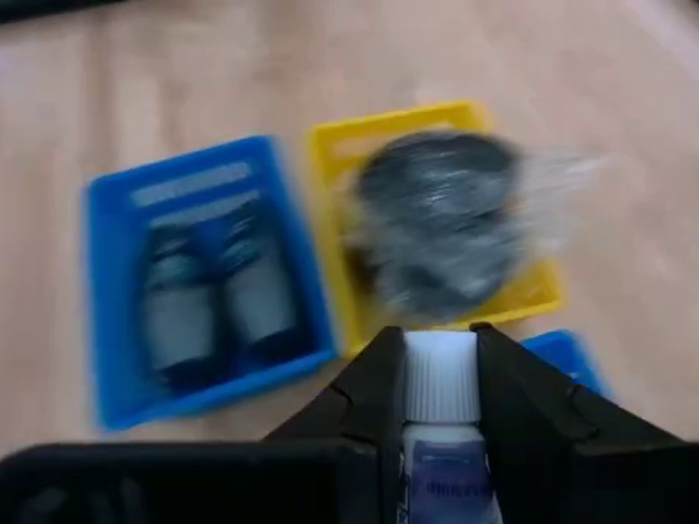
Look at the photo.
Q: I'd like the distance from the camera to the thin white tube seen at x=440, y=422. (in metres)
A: 0.086
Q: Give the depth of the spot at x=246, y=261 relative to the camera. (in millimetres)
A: 266
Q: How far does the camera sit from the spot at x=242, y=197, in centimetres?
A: 32.0
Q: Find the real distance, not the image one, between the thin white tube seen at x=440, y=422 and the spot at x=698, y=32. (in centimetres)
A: 48.9
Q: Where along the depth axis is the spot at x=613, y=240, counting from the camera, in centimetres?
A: 30.1
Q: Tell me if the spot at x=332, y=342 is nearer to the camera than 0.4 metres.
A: yep
